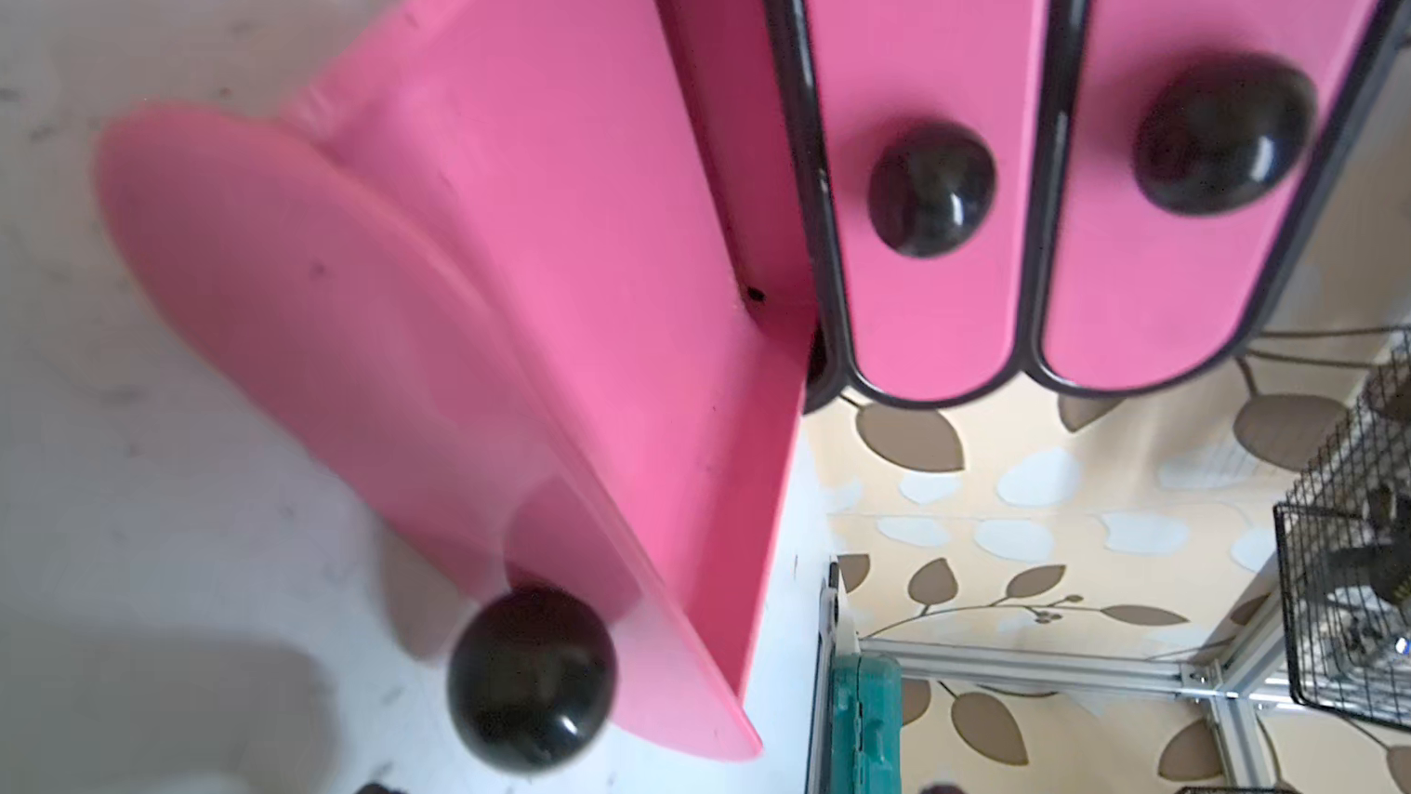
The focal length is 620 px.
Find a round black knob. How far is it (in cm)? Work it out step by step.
Location: (935, 169)
Opposite edges: (889, 147), (973, 232)
Span in pixels = √((973 - 889)² + (232 - 147)²) = 120 px
True span ≈ 2.9 cm
Distance from the camera = focal length · true span / span in pixels = 620 · 2.9 / 120 = 15.0 cm
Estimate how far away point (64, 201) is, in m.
0.071
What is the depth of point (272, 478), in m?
0.094
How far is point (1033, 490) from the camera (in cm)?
56.0
